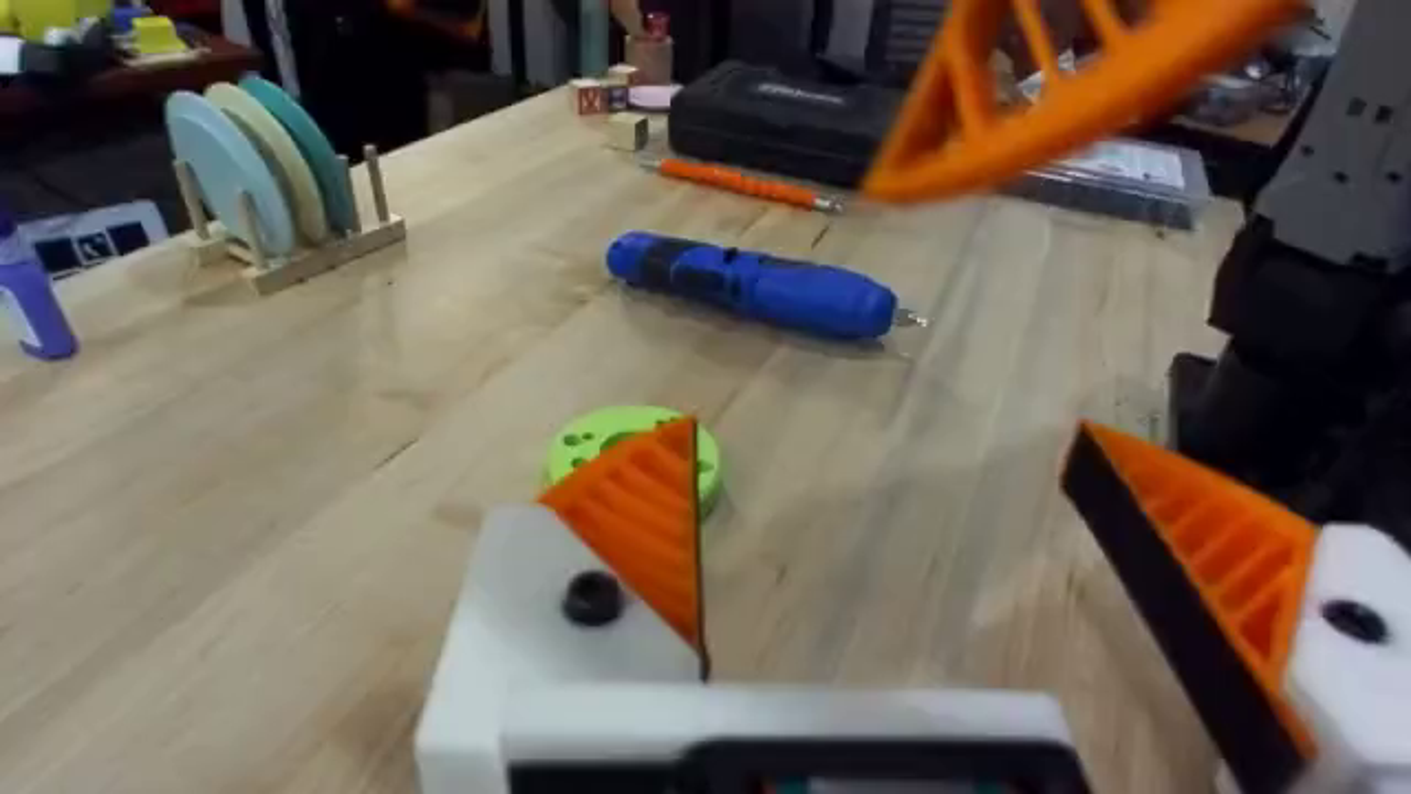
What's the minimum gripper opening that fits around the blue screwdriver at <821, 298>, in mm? About 43 millimetres across.
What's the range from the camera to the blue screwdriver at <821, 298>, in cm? About 52.7 centimetres.
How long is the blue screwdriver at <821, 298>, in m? Around 0.234 metres long.
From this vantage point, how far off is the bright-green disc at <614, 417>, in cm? 43.3 centimetres, roughly.
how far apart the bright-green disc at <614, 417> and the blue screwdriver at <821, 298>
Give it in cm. approx 17.5 centimetres
